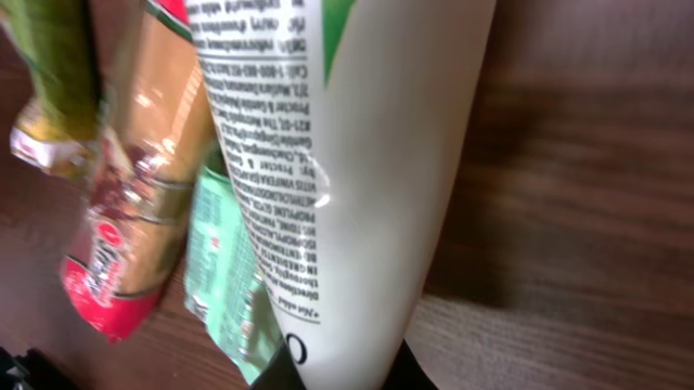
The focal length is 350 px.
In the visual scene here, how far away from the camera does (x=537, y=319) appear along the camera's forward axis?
13.6cm

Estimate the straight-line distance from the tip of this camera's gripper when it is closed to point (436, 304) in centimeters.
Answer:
7.6

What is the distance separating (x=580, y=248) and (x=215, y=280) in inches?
6.68

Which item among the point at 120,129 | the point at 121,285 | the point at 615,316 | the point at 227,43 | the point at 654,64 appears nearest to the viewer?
the point at 227,43

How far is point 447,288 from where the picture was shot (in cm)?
15.2

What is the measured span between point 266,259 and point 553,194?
0.341 ft

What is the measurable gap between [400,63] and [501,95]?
0.254 ft

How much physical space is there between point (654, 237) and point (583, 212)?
0.02 m

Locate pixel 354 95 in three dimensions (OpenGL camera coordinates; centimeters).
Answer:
(0.2, 1.7, -6.2)

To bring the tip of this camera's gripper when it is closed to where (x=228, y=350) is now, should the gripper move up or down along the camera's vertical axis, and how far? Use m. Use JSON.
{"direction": "down", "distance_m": 0.054}

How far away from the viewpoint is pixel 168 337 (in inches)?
11.23

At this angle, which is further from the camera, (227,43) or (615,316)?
(615,316)

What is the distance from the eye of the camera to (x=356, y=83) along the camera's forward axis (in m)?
0.06

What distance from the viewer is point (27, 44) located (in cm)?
20.9

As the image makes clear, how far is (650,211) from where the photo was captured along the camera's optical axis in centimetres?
11.1

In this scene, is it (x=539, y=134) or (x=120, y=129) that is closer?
(x=539, y=134)

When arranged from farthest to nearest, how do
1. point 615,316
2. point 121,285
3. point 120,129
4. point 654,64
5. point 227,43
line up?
point 121,285 > point 120,129 > point 615,316 > point 654,64 > point 227,43

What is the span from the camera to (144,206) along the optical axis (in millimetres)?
186

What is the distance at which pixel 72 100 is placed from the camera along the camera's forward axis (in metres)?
0.23

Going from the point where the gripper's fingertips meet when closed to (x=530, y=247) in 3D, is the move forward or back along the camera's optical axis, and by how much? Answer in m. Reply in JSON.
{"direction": "forward", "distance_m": 0.037}

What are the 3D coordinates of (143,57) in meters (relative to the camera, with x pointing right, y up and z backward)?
(-0.088, 0.060, -0.154)

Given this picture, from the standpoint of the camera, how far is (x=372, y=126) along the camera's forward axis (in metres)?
0.06

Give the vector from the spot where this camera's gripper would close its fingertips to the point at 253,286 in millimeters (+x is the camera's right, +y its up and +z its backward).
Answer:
(-43, -10, -73)

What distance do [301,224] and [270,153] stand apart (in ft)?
0.05

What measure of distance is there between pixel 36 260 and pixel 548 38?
0.51 metres

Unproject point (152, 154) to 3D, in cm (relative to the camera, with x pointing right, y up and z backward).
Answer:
(-9.3, 1.9, -16.9)

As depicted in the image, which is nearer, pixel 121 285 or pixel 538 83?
pixel 538 83
